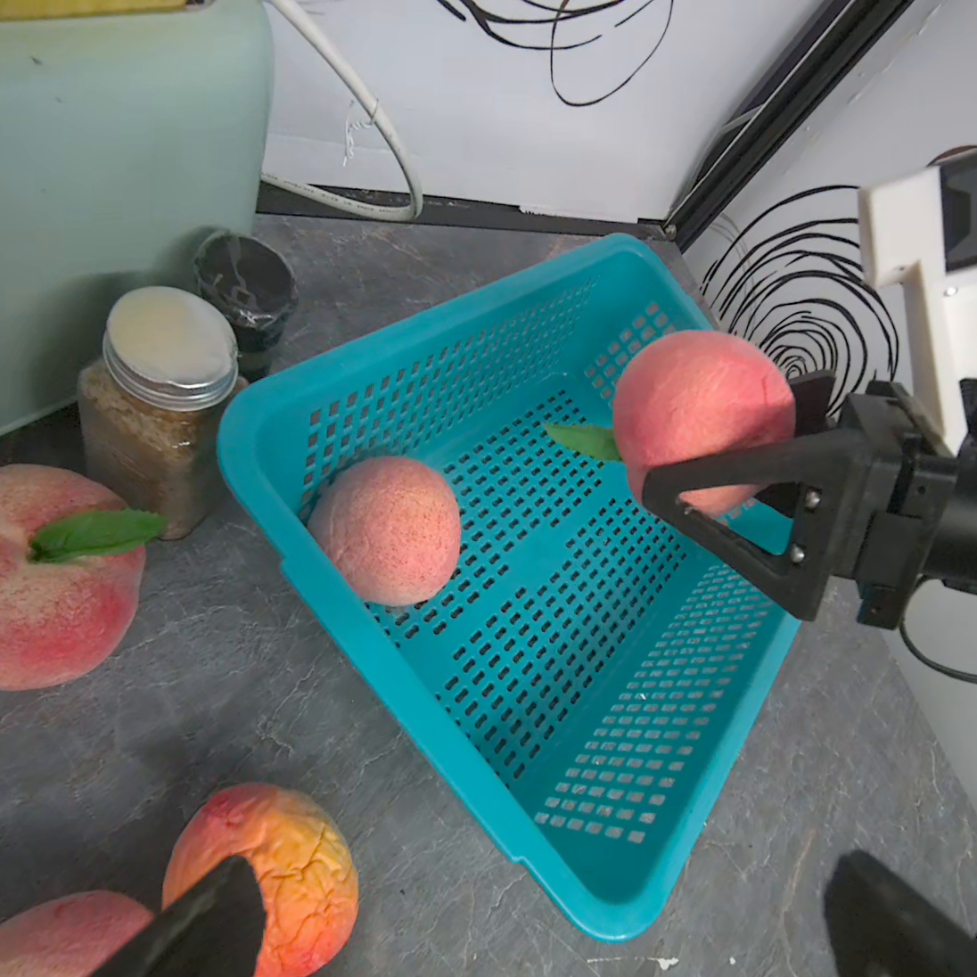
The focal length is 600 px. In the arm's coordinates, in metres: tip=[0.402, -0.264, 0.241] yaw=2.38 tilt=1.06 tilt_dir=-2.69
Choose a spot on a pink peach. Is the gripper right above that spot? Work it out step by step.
Pink peach: pixel (698, 398)
Going straight down, the gripper lands at: (301, 881)
Offset right in the picture ≈ 0.085 m
Offset up in the picture ≈ 0.150 m
Picture right, in the arm's axes = (cos(yaw), sin(yaw)) = (cos(2.38), sin(2.38)) = (-0.724, 0.690)
Picture up, in the arm's axes = (-sin(yaw), cos(yaw)) = (-0.690, -0.724)
Move = offset right × picture right + offset up × picture up = 0.085 × (-0.724, 0.690) + 0.150 × (-0.690, -0.724) = (-0.165, -0.050) m
Goal = tip + move = (0.402, -0.264) + (-0.165, -0.050) = (0.237, -0.314) m
Length of the move = √((-0.165)² + (-0.050)²) = 0.172 m
Lined up (within 0.02 m)? 0.172 ≥ 0.02, so no
